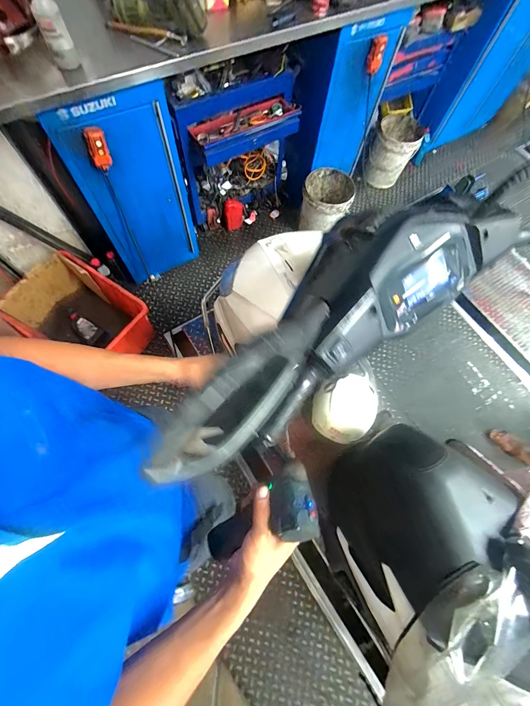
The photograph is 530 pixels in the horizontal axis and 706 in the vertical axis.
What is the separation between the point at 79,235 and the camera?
1.587 metres

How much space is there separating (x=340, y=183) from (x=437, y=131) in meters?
1.064

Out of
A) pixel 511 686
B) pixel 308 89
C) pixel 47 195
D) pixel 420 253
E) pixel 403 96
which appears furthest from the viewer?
pixel 403 96

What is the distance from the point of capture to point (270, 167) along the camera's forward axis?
1.874 m

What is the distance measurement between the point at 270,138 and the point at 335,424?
143.3cm

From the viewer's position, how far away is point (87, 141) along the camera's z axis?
102.2cm

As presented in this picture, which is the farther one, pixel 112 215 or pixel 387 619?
pixel 112 215

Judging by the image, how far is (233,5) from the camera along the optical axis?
3.594 ft

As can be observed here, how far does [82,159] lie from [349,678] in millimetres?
2348

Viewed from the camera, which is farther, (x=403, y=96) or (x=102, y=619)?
(x=403, y=96)

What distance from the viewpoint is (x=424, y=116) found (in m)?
1.982

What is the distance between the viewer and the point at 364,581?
76.3 centimetres

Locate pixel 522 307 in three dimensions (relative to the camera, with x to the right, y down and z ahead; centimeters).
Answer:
(158.6, -27.9, 177.3)

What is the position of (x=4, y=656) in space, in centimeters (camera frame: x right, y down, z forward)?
(-14.6, 17.0, 16.1)

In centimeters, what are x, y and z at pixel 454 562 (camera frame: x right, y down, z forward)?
(37.0, 41.0, 56.4)

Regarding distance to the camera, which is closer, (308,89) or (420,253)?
(420,253)

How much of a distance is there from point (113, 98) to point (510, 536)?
1.596 metres

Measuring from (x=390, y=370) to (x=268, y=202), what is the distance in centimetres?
138.7

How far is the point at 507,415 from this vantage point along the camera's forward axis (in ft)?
5.247

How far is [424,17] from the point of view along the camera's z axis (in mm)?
1419

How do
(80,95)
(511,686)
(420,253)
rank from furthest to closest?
(80,95) > (511,686) > (420,253)

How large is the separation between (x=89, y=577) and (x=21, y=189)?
165.2cm

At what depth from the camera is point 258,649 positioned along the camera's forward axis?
123.0 cm
